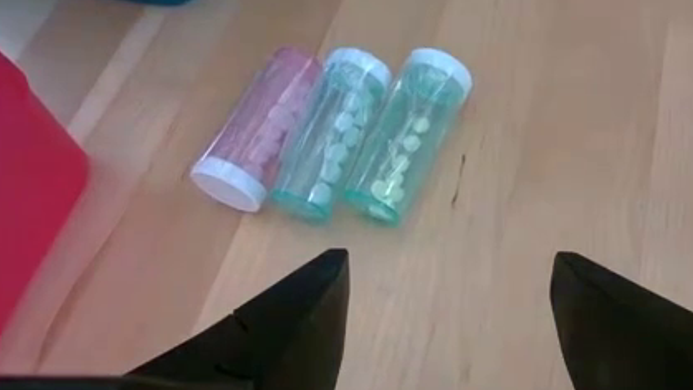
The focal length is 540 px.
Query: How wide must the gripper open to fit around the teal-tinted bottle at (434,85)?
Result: 25 mm
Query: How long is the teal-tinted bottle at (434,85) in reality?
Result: 65 mm
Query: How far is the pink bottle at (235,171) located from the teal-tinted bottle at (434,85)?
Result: 77 mm
